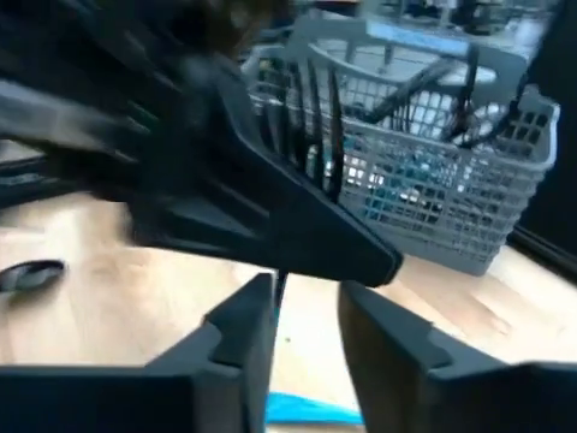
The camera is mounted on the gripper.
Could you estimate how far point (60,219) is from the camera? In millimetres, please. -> 416 millimetres
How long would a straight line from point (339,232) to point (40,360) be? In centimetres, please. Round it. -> 28 centimetres
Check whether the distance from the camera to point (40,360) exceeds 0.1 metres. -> yep
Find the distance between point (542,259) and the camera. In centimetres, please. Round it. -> 43 centimetres
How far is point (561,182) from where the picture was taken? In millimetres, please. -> 1281 millimetres
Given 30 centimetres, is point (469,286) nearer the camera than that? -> nope
